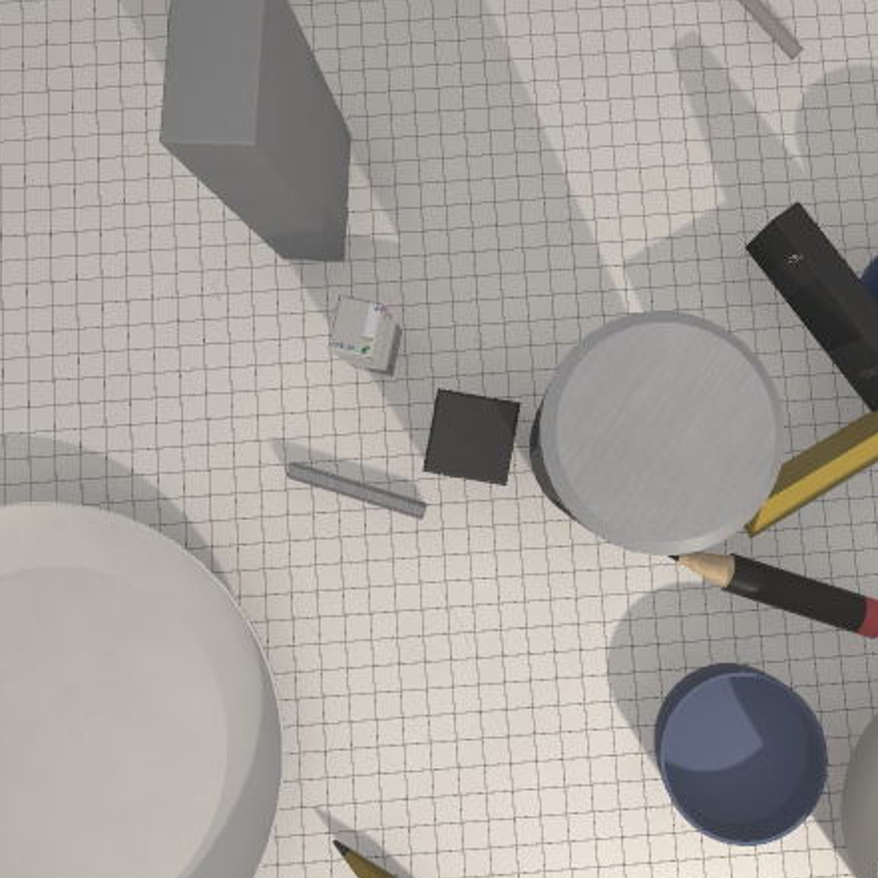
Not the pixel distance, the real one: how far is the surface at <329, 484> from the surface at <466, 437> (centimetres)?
6.7 cm.
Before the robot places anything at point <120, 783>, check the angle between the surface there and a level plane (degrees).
0 degrees.
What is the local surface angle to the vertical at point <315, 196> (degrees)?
0 degrees.
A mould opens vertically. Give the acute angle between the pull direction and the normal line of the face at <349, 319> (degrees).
0 degrees.
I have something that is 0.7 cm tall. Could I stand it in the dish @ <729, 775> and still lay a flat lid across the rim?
Yes.
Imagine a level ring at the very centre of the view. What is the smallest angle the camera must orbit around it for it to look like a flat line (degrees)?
84 degrees.
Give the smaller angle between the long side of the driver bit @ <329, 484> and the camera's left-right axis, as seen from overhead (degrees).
18 degrees.
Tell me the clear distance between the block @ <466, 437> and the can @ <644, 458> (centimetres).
0.6 cm.
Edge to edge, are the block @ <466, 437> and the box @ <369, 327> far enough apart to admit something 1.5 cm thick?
Yes.
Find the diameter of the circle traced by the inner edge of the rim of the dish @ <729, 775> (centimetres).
6.2 cm.
